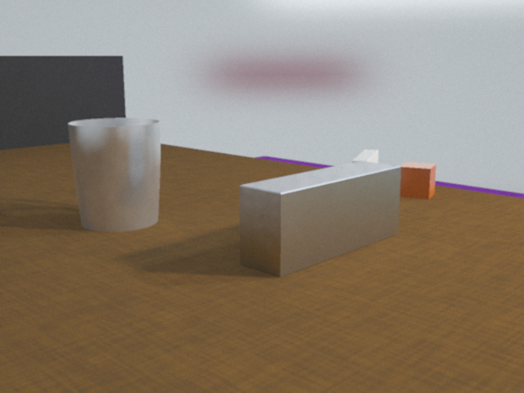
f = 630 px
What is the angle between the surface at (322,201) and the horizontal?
90°

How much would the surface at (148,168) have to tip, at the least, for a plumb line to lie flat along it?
4°

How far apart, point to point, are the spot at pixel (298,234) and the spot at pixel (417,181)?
29cm

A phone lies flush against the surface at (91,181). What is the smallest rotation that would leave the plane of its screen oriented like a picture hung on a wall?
4°

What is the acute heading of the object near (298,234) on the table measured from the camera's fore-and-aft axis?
44°

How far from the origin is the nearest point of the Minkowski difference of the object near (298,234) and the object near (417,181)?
14cm

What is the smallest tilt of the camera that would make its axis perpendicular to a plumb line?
12°

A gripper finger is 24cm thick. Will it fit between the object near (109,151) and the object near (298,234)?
no

